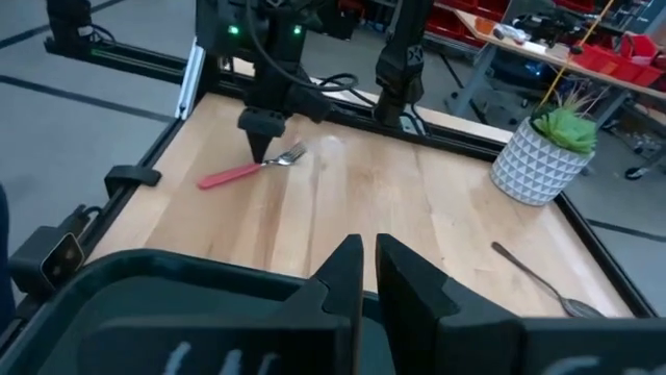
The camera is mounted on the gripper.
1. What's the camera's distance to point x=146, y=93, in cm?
209.6 cm from the camera.
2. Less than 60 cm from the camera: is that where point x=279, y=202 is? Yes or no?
Yes
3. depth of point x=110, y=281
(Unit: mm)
Point x=110, y=281 sits about 320 mm away.
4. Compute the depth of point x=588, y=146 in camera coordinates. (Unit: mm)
It's roughly 552 mm from the lens.
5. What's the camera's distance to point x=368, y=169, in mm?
It's roughly 581 mm from the lens.
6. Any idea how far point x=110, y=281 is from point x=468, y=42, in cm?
It's about 458.2 cm.
